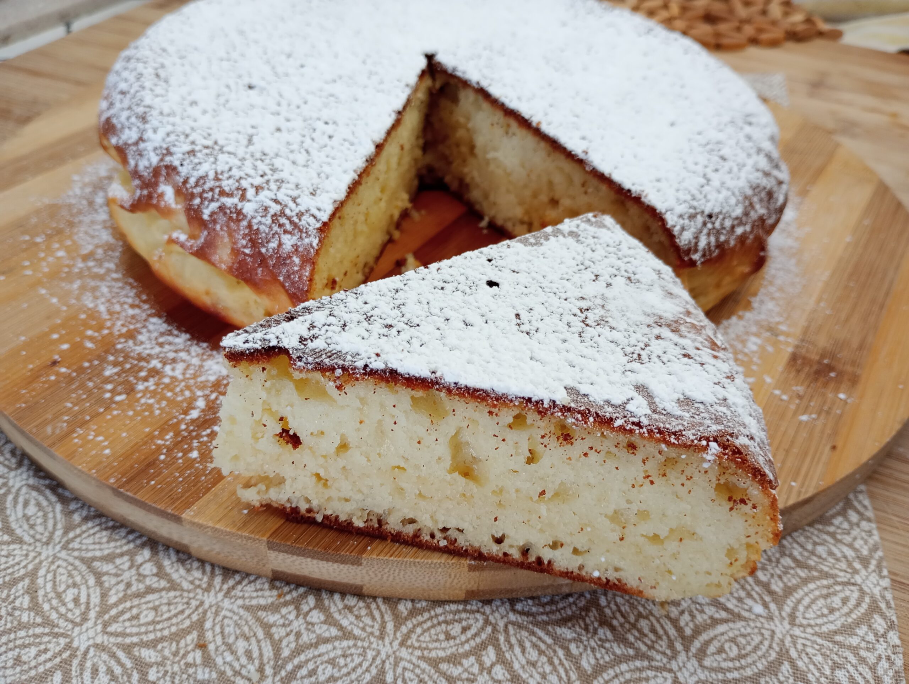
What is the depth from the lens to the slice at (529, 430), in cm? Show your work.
Opposite edges: (220, 341), (775, 469)
Real size across the line of sight ≈ 12.8 cm
Size in pixels = √((775 − 220)² + (469 − 341)²) = 570 px
Focal length ≈ 740 px
Distance = focal length × real size ÷ size in pixels = 740 × 12.8 ÷ 570 = 16.6 cm
